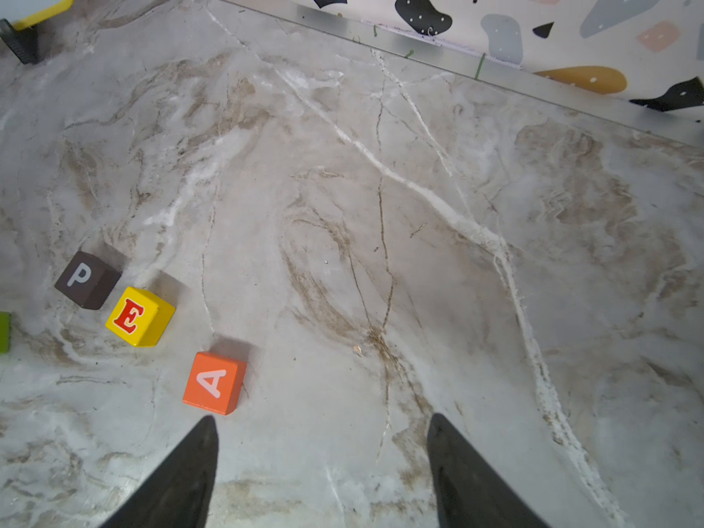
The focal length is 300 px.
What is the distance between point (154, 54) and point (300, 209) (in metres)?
0.20

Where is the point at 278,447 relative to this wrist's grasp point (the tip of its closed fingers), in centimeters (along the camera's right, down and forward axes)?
(-3.7, 5.6, 8.5)

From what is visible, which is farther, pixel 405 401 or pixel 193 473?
pixel 405 401

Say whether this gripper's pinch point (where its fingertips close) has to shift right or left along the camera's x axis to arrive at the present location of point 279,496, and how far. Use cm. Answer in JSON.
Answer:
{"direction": "left", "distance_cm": 3.5}

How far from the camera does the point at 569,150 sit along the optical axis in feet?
0.73

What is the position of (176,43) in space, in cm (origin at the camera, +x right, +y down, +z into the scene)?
(-16.1, -18.9, 25.4)

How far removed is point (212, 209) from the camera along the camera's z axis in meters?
0.22

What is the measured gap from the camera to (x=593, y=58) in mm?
237

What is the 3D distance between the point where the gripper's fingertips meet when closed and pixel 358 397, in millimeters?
96

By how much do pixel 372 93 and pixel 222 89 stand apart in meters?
0.13

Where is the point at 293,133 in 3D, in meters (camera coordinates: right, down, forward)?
(-0.047, -0.097, 0.230)

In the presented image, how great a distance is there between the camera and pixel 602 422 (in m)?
0.18

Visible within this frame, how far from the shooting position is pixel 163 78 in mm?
245

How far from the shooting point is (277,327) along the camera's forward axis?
19.7cm

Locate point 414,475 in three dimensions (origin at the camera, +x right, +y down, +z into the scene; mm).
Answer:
(35, 115, 177)

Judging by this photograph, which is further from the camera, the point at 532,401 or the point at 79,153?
the point at 79,153

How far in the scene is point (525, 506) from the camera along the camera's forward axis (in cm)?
6.6

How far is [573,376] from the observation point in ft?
0.62

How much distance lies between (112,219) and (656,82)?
1.375 feet

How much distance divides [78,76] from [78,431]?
285 mm

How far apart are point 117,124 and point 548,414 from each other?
37.5 centimetres

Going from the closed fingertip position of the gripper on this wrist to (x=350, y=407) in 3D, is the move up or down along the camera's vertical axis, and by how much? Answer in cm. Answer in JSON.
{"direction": "down", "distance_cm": 3.3}

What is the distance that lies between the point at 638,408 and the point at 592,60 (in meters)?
0.23

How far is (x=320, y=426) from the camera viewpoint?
18.3 cm

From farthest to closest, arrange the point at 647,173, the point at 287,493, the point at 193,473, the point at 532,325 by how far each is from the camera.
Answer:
the point at 647,173
the point at 532,325
the point at 287,493
the point at 193,473

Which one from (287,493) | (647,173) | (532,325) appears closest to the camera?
(287,493)

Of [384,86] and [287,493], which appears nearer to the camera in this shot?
[287,493]
